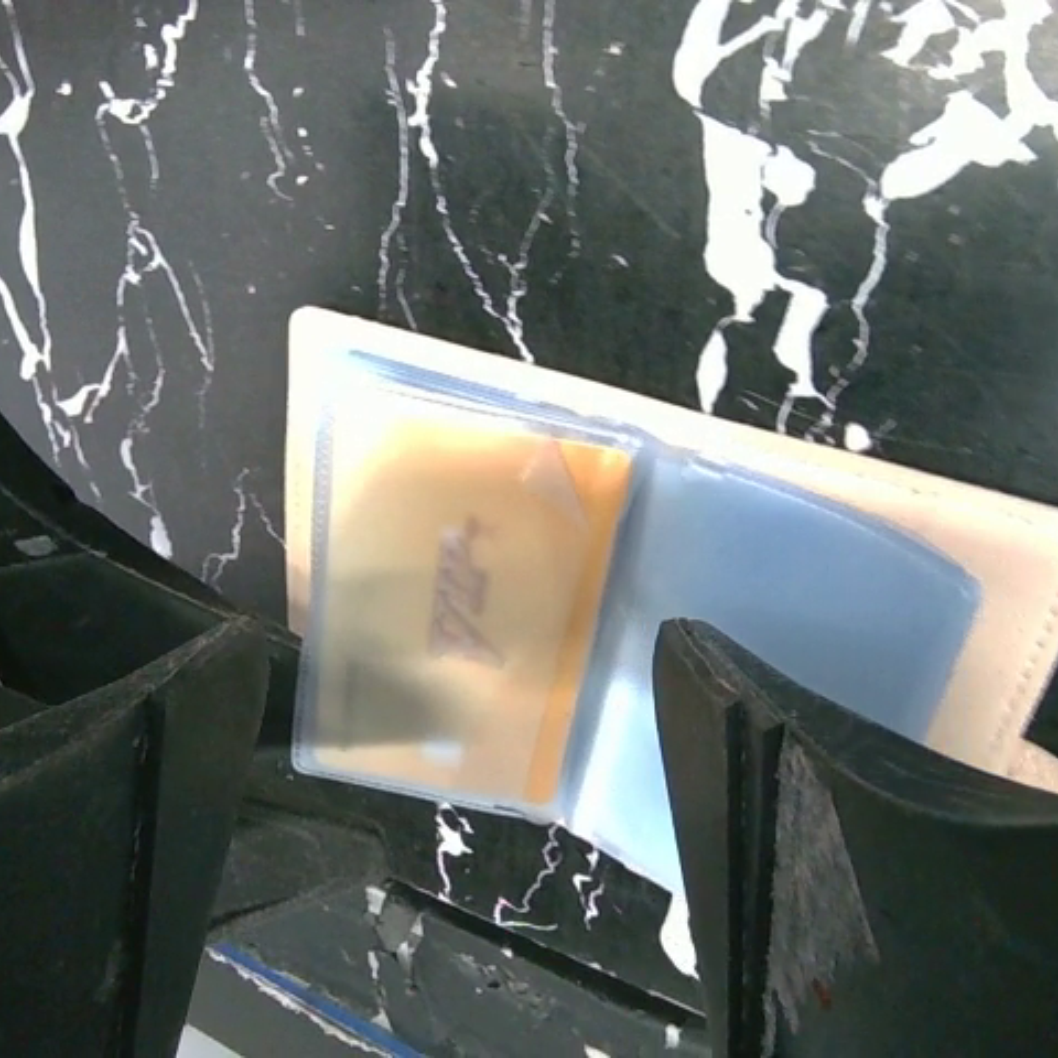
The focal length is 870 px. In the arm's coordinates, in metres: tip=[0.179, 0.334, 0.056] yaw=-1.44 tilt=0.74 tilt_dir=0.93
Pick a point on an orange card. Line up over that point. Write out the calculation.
Orange card: at (450, 607)
Where the gripper would land: (541, 576)
Error right in the image ≈ -0.018 m
Error up in the image ≈ -0.010 m
Image right, in the arm's axes = (cos(yaw), sin(yaw)) = (cos(-1.44), sin(-1.44)) = (0.130, -0.991)
Image up, in the arm's axes = (-sin(yaw), cos(yaw)) = (0.991, 0.130)
Move = error right × image right + error up × image up = -0.018 × (0.130, -0.991) + (-0.010) × (0.991, 0.130) = (-0.012, 0.017) m
Target = tip + move = (0.179, 0.334) + (-0.012, 0.017) = (0.167, 0.351) m
Distance to move = √((-0.012)² + 0.017²) = 0.021 m
Lined up before the move (within 0.02 m)? 0.021 ≥ 0.02, so no
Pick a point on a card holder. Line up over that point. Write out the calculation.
Card holder: at (1034, 552)
Where the gripper would land: (541, 576)
Error right in the image ≈ 0.081 m
Error up in the image ≈ 0.021 m
Image right, in the arm's axes = (cos(yaw), sin(yaw)) = (cos(-1.44), sin(-1.44)) = (0.130, -0.991)
Image up, in the arm's axes = (-sin(yaw), cos(yaw)) = (0.991, 0.130)
Move = error right × image right + error up × image up = 0.081 × (0.130, -0.991) + 0.021 × (0.991, 0.130) = (0.031, -0.078) m
Target = tip + move = (0.179, 0.334) + (0.031, -0.078) = (0.210, 0.256) m
Distance to move = √(0.031² + (-0.078)²) = 0.084 m
Lined up before the move (within 0.02 m)? 0.084 ≥ 0.02, so no
